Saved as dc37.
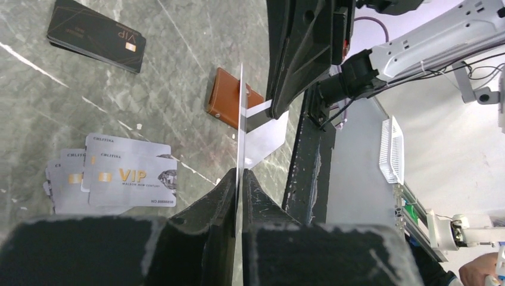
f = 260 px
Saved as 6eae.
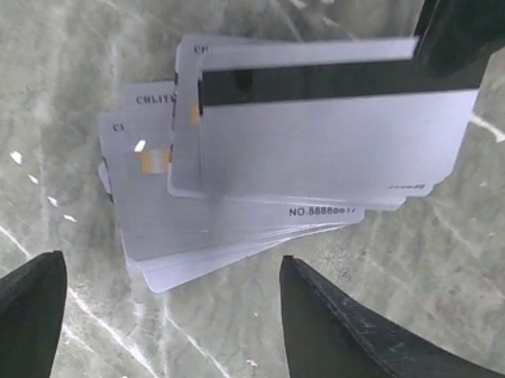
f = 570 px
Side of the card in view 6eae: right.
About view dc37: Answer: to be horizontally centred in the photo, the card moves right.
